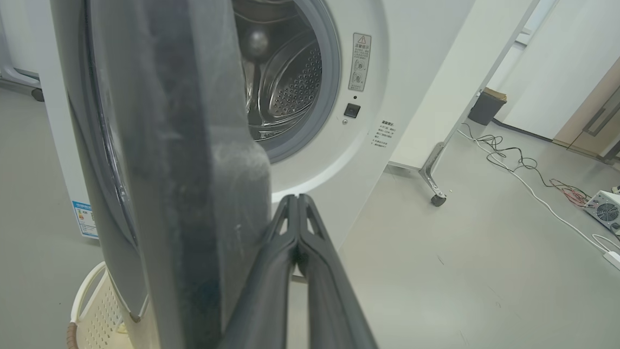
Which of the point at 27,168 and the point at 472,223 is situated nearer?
the point at 27,168

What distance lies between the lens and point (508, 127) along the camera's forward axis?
2969 mm

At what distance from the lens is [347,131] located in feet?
1.49

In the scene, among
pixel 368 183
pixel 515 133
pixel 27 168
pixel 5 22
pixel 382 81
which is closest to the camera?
pixel 382 81

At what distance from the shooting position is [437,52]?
1.218 ft

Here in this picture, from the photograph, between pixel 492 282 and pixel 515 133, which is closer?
pixel 492 282

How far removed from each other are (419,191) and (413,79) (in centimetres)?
97.1

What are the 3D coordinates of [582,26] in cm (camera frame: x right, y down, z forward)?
(237.7, -128.5, 223.6)

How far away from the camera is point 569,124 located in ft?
8.74

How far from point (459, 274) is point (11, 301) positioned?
114.6 centimetres

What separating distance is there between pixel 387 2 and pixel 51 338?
0.77 metres

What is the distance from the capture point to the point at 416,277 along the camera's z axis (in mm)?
833

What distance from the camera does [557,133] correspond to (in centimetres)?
273.1

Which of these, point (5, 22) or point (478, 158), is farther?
point (478, 158)

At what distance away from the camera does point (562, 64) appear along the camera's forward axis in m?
2.43

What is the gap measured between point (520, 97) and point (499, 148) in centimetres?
100.6

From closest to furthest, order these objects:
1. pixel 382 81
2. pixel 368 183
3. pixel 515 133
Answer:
1. pixel 382 81
2. pixel 368 183
3. pixel 515 133

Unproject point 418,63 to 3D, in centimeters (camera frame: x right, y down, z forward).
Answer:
(15.5, -15.9, 38.1)

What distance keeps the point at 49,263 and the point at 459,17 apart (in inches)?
34.42

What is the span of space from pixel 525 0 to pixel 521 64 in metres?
2.31

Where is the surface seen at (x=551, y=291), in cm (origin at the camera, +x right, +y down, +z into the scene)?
(85.5, 41.6, 96.5)

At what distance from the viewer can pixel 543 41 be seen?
2476 millimetres

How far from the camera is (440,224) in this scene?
3.626ft
